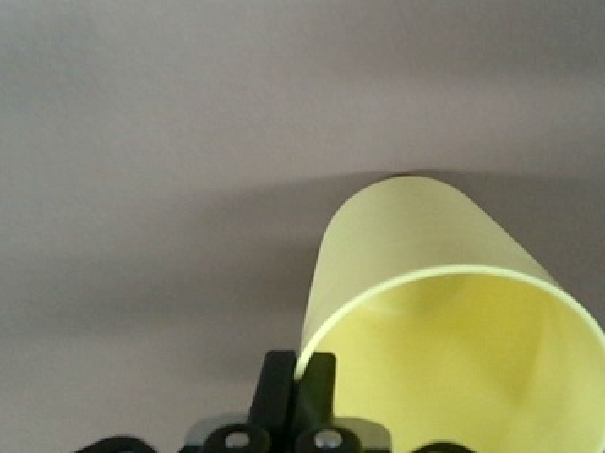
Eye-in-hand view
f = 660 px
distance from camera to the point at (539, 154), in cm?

21.4 cm.

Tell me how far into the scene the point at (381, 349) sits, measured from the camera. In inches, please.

8.7 in.

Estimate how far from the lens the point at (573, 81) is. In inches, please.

8.0 in.

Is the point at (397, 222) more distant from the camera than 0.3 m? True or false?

False.

